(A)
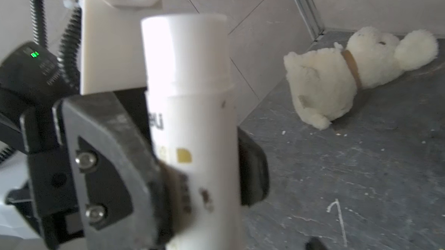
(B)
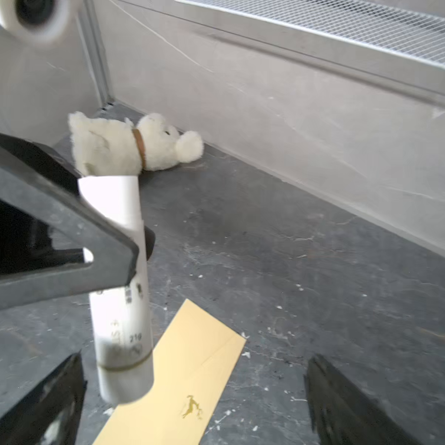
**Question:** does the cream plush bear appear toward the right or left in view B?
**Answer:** Left

